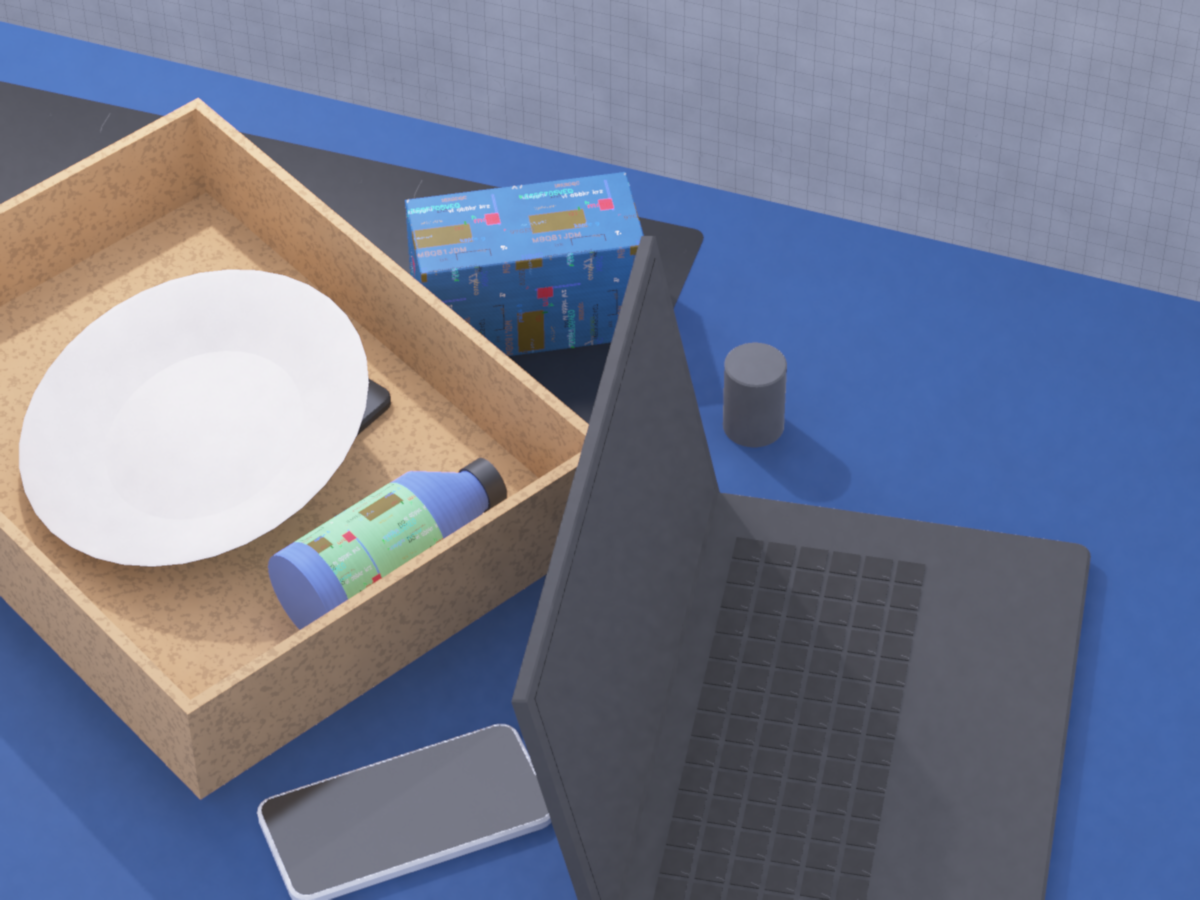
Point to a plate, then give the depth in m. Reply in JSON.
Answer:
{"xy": [193, 417], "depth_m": 2.020}

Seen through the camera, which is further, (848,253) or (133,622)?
(848,253)

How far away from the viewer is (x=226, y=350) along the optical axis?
204.5cm

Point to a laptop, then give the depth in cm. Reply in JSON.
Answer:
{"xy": [784, 673], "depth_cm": 189.7}

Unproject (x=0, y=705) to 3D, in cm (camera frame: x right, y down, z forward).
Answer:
(-33.8, 14.4, 190.2)

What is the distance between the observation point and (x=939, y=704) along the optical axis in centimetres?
188.3

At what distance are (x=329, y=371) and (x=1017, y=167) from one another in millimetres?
676

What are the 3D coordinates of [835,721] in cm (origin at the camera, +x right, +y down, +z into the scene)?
(13.1, 15.1, 187.4)

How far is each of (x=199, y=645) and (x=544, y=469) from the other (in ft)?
0.762

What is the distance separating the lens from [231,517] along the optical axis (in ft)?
6.438

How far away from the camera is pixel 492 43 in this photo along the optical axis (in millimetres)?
2558

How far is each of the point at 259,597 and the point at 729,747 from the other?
11.56 inches

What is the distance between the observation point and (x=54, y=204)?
2.097 m

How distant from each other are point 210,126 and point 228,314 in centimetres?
14.7

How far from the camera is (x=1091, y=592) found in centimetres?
195.4

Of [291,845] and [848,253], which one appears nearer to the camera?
[291,845]

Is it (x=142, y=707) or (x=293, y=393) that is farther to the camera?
(x=293, y=393)

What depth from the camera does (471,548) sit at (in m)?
1.896

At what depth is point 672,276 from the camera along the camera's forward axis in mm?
2135
